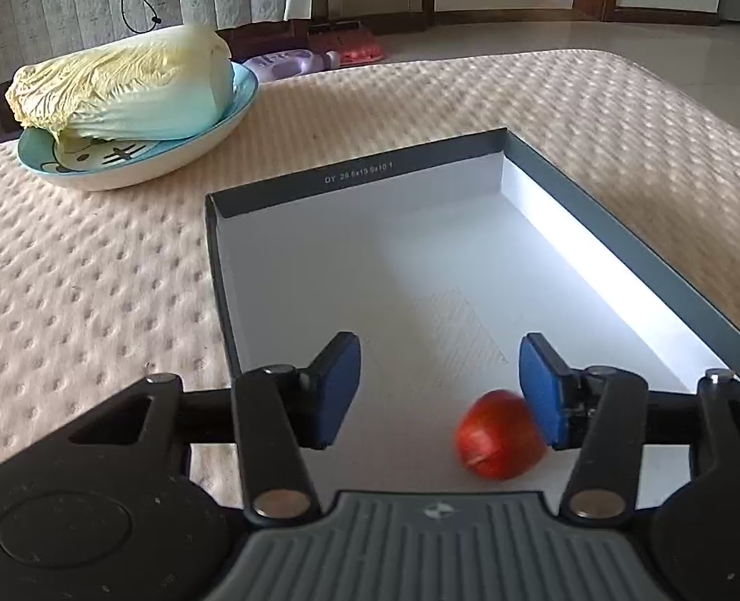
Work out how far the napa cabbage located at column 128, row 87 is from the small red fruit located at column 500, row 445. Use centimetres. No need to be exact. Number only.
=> 33
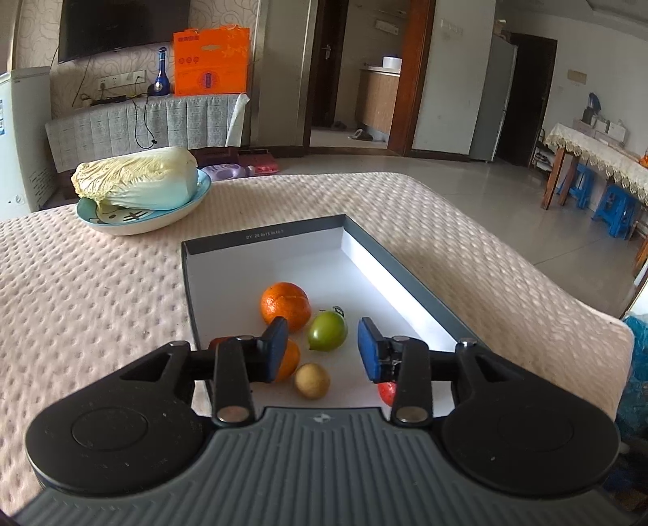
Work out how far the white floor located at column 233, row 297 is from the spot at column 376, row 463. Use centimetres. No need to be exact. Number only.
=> 23
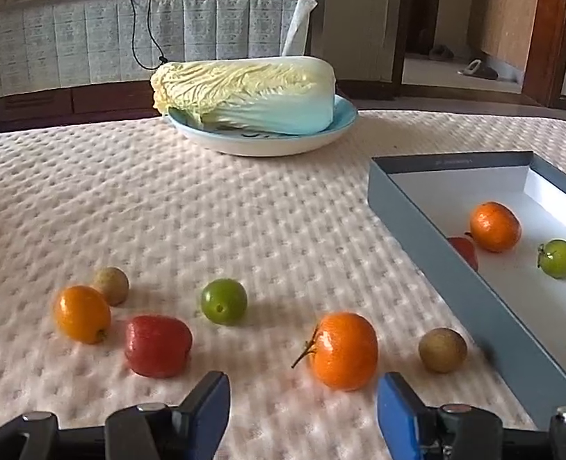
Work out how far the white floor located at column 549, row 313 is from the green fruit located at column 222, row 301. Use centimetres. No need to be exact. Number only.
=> 21
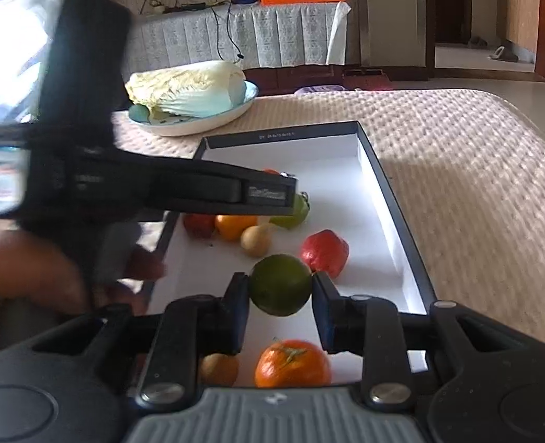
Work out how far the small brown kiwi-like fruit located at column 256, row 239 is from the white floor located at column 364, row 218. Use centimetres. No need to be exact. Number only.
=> 10
